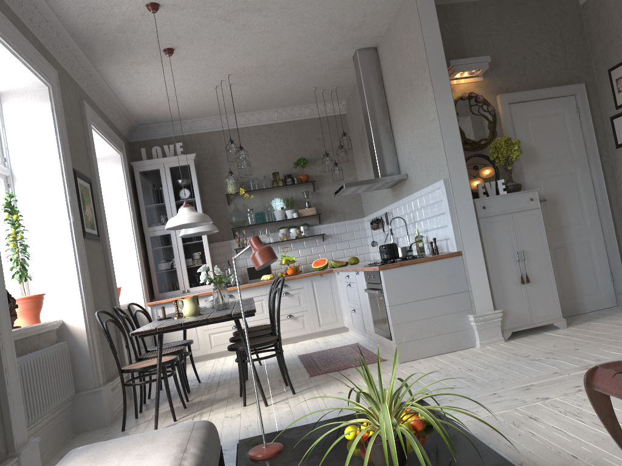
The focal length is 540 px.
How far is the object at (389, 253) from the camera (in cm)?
492.7
